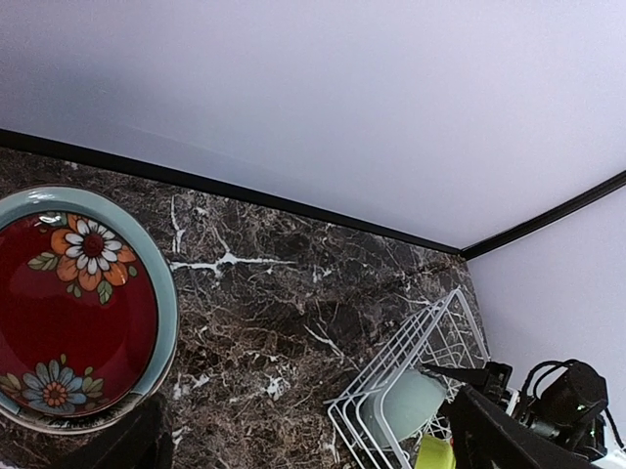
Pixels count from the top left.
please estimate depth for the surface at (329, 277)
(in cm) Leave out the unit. 49.5
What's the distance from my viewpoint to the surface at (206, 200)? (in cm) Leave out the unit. 40.6
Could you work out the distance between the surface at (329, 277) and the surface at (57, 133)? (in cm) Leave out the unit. 41.4
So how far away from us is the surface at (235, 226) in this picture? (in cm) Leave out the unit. 41.9
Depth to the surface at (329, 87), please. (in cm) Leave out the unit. 32.9
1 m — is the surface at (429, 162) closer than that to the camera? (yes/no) Yes.
